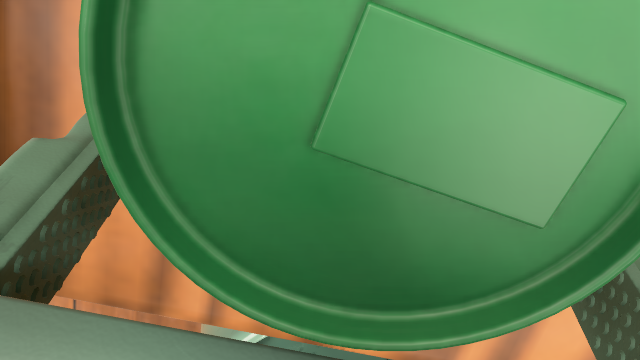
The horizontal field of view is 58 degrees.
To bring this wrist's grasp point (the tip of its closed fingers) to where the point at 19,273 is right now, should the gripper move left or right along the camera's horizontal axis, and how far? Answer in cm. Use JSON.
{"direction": "left", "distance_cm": 5.7}

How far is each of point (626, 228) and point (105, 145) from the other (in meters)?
0.049

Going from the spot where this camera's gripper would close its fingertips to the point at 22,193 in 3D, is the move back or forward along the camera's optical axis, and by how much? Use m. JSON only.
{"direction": "back", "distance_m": 0.052}

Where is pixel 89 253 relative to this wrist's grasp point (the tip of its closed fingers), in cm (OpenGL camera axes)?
(-9.2, -2.7, -5.5)

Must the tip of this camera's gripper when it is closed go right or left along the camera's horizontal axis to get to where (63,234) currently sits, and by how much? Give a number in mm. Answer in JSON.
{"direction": "left", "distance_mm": 57}

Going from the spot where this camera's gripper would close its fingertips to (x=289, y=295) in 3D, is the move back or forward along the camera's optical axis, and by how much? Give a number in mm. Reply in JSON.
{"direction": "back", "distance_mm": 90}

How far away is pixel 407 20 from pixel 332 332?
33 mm

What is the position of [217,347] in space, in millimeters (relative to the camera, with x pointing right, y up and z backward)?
(-11, -18, -64)

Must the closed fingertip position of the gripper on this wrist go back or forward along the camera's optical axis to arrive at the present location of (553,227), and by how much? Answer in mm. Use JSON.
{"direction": "back", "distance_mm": 96}

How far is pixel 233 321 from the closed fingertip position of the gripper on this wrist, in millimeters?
97

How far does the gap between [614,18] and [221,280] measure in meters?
0.043

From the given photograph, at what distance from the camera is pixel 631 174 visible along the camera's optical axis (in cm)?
5.3

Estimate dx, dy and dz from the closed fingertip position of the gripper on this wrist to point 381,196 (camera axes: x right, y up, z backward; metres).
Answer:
(-0.003, -0.003, 0.097)

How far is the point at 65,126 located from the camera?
18.4 cm

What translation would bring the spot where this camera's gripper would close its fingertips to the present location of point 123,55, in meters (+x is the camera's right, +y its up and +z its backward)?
(-0.026, 0.010, 0.102)

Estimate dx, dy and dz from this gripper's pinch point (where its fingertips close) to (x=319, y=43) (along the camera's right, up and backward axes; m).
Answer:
(-0.009, 0.011, 0.103)

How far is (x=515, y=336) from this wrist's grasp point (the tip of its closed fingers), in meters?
0.109

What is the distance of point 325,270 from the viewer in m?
0.060

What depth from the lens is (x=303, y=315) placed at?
0.203 ft

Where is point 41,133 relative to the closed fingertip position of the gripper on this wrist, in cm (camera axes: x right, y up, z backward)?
(-9.9, 1.4, -3.4)
